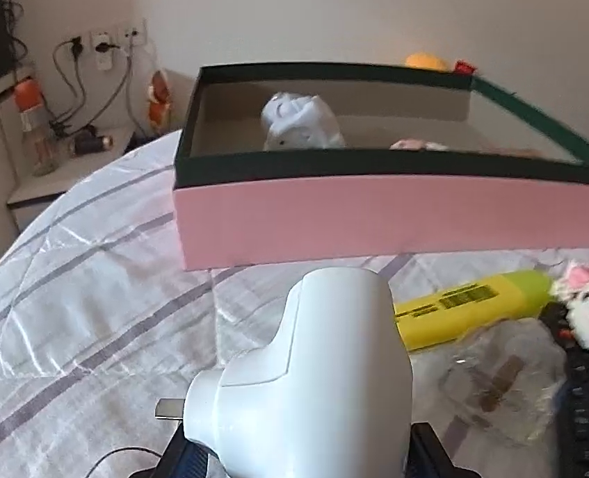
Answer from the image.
How far is the surface at (69, 99) beyond the surface at (34, 203) as seen from the camera? Round it.
~0.21 metres

What's the 3D distance the surface at (522, 449) to the surface at (439, 397)? Round it.
~0.04 metres

is the surface at (134, 418) closer than 0.28 metres to the camera
Write 1 for yes and 0 for no.
1

distance camera the surface at (453, 440)
Round it.
~0.13 metres

I'd like the distance from the camera to the surface at (522, 449). Round it.
~0.12 metres

Quick one: depth of the surface at (439, 397)? Round it.
~0.14 metres

What's the distance from my viewpoint to the surface at (455, 477)? Round it.
~0.08 metres

